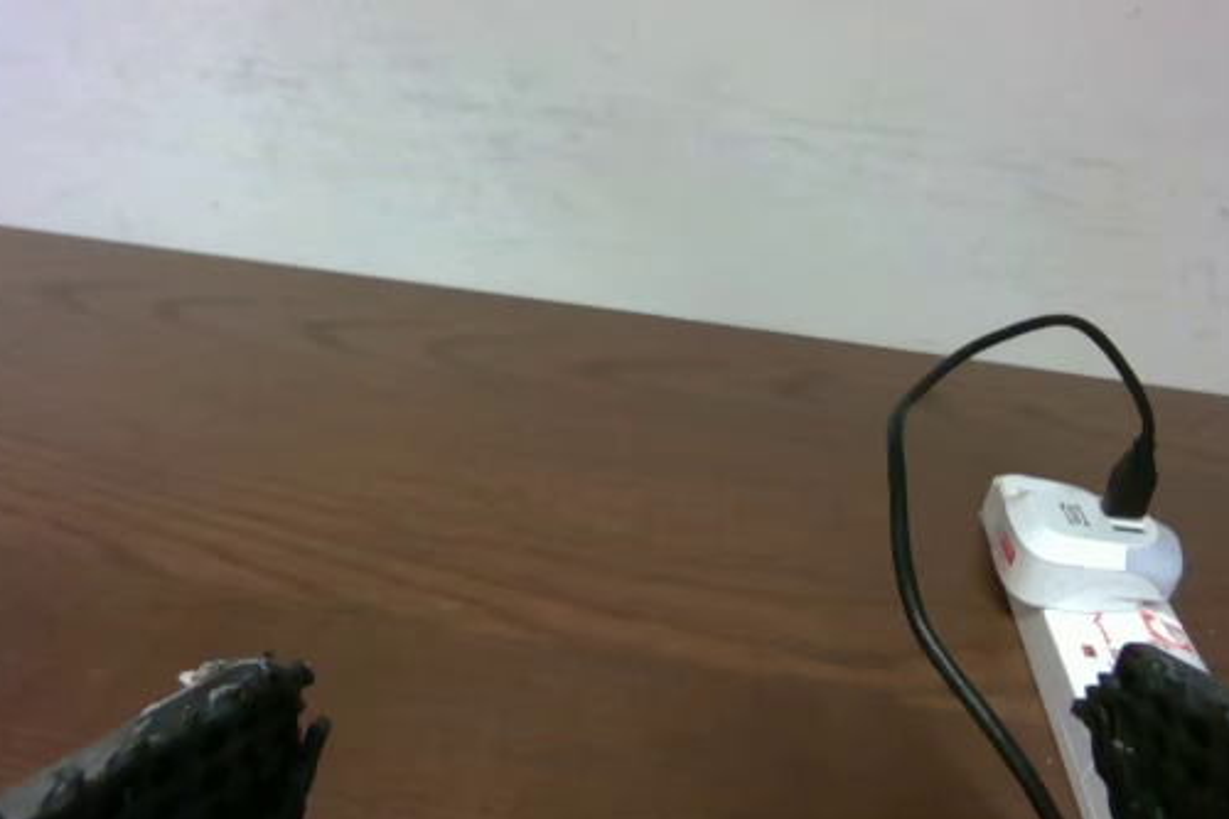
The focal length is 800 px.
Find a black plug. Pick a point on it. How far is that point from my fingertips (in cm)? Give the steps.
Where the fingertips would meet: at (681, 732), depth ≈ 9.5 cm
Black plug: at (1129, 488), depth ≈ 33.4 cm
Ahead = object depth - fingertip depth = 33.4 - 9.5 = 23.9 cm
Right of the fingertips ≈ 18.8 cm
Down from the fingertips ≈ -1.4 cm
Distance = √(ahead² + right² + down²) = √(23.9² + 18.8² + (-1.4)²) = 30.4 cm
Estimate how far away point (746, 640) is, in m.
0.334
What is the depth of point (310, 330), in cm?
55.6
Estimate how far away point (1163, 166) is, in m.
0.530
